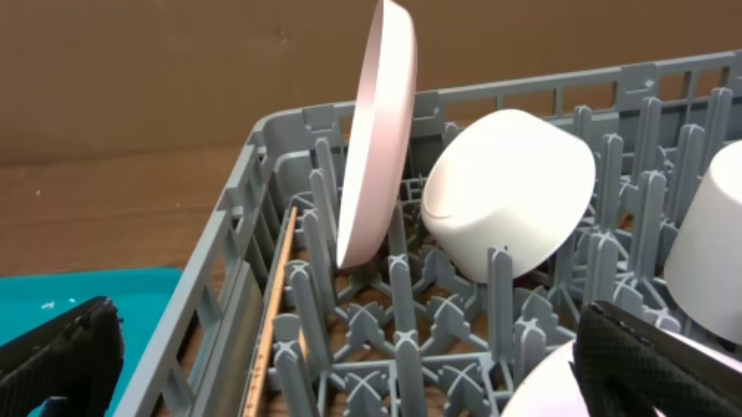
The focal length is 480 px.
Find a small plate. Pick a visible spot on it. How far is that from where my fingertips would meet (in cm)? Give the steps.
Where the fingertips would meet: at (345, 325), depth ~ 9.5 cm
Small plate: at (388, 71), depth ~ 24.5 cm
Ahead = object depth - fingertip depth = 24.5 - 9.5 = 15.0 cm
Right of the fingertips ~ 2.2 cm
Down from the fingertips ~ -7.5 cm
Distance = sqrt(ahead**2 + right**2 + down**2) = sqrt(15.0**2 + 2.2**2 + (-7.5)**2) = 16.9 cm
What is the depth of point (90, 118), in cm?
66.8
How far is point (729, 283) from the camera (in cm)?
22.2
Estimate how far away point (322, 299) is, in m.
0.325
